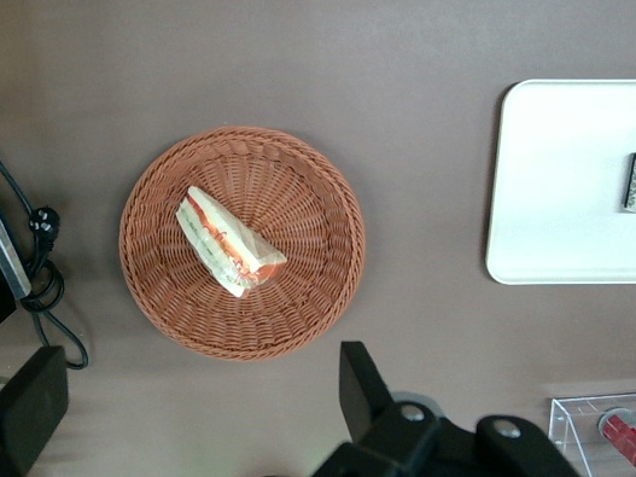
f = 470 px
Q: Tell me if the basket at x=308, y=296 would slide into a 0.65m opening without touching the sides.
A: yes
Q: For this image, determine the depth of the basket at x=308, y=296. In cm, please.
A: 60.3cm
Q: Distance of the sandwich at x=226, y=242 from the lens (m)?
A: 0.512m
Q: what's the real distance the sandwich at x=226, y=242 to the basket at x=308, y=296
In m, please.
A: 0.155m
